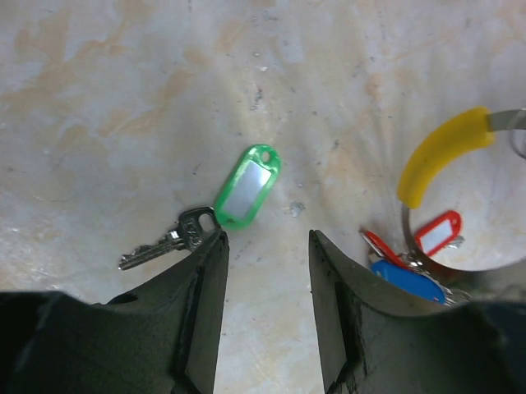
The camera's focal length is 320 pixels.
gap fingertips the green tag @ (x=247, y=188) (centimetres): 3.5
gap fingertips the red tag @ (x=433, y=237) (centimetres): 14.5
